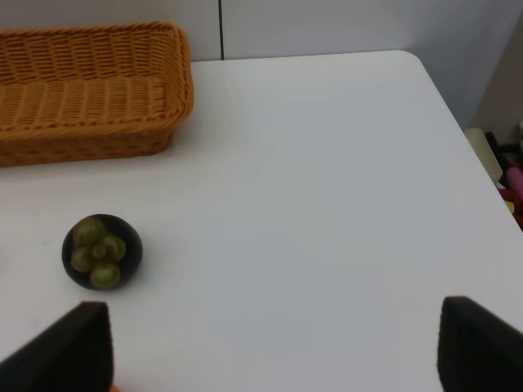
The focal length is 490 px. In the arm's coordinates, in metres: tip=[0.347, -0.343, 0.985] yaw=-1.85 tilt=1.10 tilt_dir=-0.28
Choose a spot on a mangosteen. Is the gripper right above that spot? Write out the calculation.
Mangosteen: at (102, 252)
Going straight down, the gripper lands: below the image
Gap right in the image ≈ -0.130 m
Gap up in the image ≈ 0.172 m
Image right, in the arm's axes = (cos(yaw), sin(yaw)) = (cos(-1.85), sin(-1.85)) = (-0.276, -0.961)
Image up, in the arm's axes = (-sin(yaw), cos(yaw)) = (0.961, -0.276)
Move = gap right × image right + gap up × image up = -0.130 × (-0.276, -0.961) + 0.172 × (0.961, -0.276) = (0.201, 0.077) m
New position = tip + move = (0.347, -0.343) + (0.201, 0.077) = (0.548, -0.266) m
Distance to move = √(0.201² + 0.077²) = 0.215 m
Lined up (within 0.02 m)? 0.215 ≥ 0.02, so no
